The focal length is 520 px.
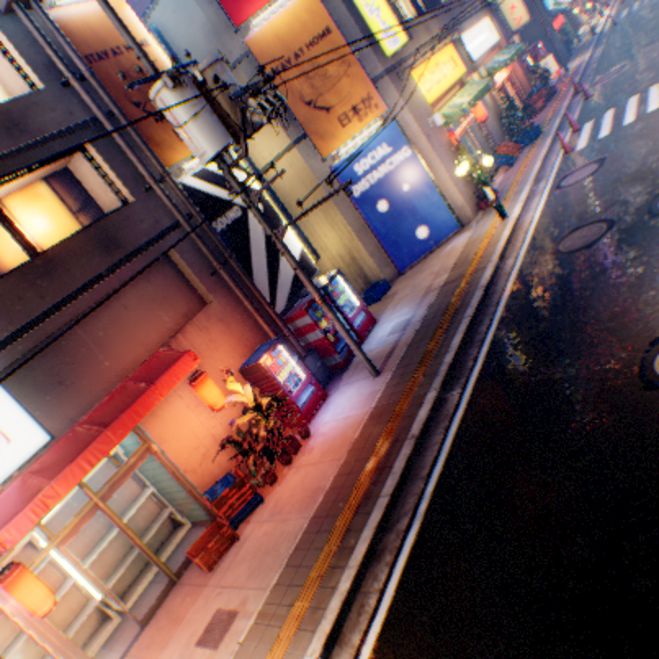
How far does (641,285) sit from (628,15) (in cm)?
3839

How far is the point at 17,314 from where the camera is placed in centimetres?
949

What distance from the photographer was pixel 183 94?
9809 millimetres

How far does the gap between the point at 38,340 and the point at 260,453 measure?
521cm

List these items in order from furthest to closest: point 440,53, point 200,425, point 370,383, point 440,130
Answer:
point 440,53 → point 440,130 → point 370,383 → point 200,425

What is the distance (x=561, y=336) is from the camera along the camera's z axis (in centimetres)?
995

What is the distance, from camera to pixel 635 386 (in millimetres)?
7735

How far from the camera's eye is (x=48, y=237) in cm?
1148

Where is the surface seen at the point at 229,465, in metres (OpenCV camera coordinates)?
(-2.35, 3.17, 11.83)

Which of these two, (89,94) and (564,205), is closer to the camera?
(89,94)

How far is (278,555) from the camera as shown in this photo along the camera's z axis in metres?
8.92

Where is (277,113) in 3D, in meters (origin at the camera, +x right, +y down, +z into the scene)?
(-1.05, -4.10, 10.21)

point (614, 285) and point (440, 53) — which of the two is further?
point (440, 53)

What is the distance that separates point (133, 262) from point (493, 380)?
26.6 ft

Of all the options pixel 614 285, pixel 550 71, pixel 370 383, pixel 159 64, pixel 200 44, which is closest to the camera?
pixel 614 285

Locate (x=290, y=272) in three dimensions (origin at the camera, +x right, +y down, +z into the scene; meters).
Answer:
(-1.19, -1.61, 15.16)

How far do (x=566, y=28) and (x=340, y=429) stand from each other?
4732 cm

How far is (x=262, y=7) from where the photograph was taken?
1645 cm

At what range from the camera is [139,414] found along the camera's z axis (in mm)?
9619

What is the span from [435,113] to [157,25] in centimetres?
965

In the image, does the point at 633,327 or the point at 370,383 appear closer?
the point at 633,327

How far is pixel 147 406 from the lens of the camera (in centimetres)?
979

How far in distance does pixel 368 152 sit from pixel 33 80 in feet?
33.2
